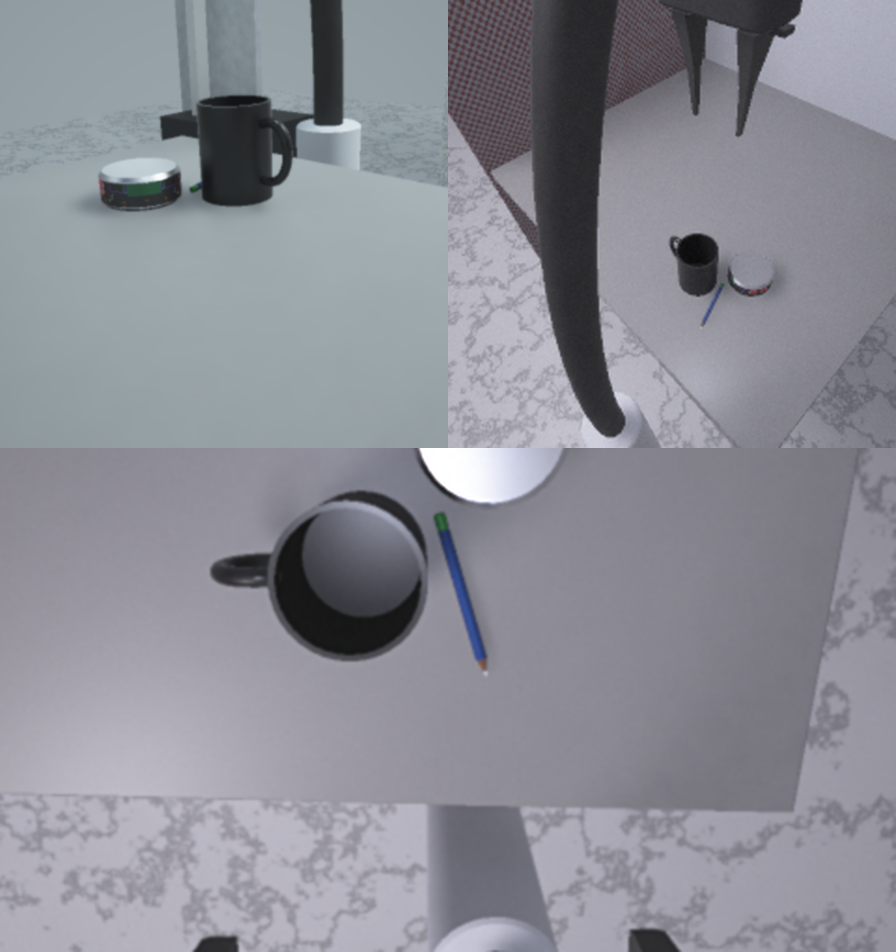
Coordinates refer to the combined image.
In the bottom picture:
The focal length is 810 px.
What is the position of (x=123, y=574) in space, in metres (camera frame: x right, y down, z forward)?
(-0.189, -0.074, 0.474)

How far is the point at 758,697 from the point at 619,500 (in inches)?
5.93

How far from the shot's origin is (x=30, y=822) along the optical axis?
135.6cm

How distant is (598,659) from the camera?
49.7 centimetres

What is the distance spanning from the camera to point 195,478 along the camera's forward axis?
1.506 ft

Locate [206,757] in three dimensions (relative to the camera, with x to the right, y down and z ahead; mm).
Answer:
(-152, 36, 509)

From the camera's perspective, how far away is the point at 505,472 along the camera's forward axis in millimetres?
429

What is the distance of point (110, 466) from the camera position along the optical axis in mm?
456

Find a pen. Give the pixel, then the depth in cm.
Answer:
[462,589], 47.5 cm

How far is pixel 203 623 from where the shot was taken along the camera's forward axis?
484 mm

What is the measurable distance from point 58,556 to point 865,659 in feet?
4.02

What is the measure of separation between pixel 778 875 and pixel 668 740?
3.434 ft

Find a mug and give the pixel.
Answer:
(341,576)

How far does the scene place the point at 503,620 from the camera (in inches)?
19.23

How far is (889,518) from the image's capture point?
1.25 meters
